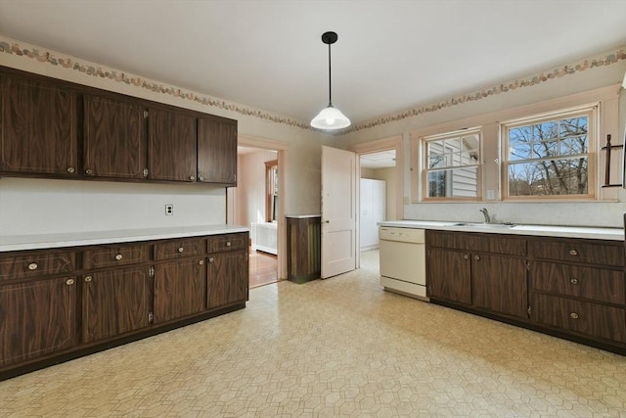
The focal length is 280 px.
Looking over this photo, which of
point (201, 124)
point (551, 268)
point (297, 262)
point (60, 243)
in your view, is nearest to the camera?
point (60, 243)

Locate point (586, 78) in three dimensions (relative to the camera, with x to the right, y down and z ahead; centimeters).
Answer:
(261, -124, 265)

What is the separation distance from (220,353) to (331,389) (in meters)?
0.95

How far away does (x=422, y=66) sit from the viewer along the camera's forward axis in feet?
9.05

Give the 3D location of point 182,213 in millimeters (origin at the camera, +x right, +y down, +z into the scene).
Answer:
(-1505, 56, 3197)

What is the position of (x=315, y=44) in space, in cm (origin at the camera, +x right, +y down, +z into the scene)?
(2, -140, 237)

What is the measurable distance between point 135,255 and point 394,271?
285cm

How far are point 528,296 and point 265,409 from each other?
2449 millimetres

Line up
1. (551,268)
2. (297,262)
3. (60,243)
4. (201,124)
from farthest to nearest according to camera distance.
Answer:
1. (297,262)
2. (201,124)
3. (551,268)
4. (60,243)

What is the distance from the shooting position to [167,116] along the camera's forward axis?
2770 mm

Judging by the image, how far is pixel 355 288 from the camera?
3818 mm

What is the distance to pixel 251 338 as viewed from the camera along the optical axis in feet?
8.02

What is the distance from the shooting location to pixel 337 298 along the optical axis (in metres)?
3.44

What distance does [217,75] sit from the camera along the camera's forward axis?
9.69 ft

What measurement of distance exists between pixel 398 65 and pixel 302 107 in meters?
1.52

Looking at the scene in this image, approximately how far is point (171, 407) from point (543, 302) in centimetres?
299

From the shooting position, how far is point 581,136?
2785mm

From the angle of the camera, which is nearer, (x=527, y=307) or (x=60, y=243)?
(x=60, y=243)

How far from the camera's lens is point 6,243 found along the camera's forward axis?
1875 mm

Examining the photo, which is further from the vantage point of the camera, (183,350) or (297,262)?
(297,262)

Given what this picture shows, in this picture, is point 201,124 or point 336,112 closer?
point 336,112

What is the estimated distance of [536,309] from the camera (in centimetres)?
248

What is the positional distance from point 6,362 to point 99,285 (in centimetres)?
65
